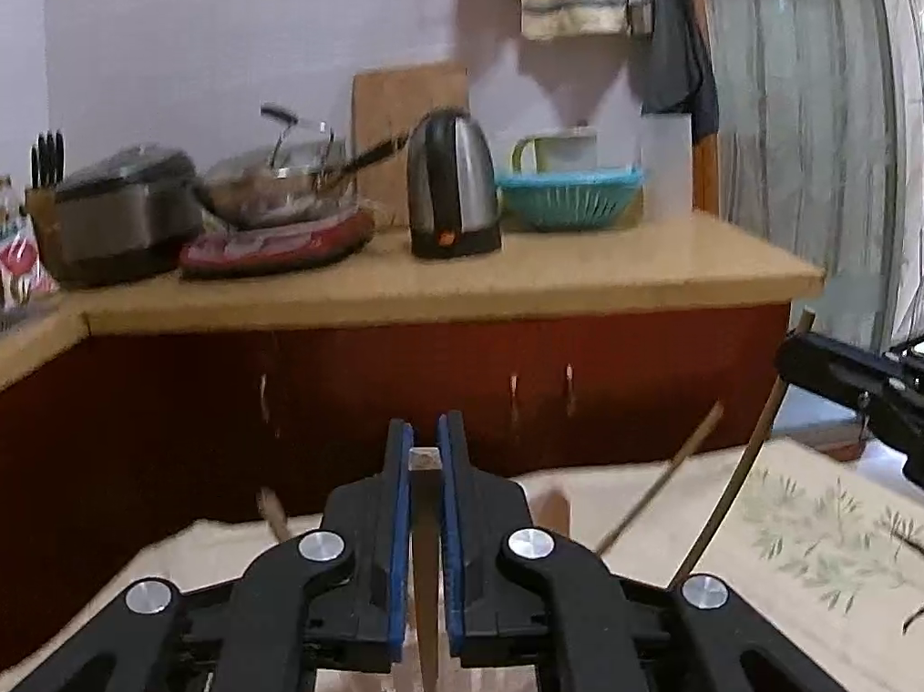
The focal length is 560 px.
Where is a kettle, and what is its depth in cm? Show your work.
Position in the image: (448, 160)
Edge pixels: (407, 185), (494, 180)
Size in the image = √((494 - 407)² + (185 - 180)²) = 87 px
Actual size ≈ 13.8 cm
Depth = focal length · actual size / size in the image = 560 · 13.8 / 87 = 88.8 cm
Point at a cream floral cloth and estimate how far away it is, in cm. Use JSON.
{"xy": [808, 547], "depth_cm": 41.5}
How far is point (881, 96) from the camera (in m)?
1.223
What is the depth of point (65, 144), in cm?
133.6
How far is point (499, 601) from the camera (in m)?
0.069
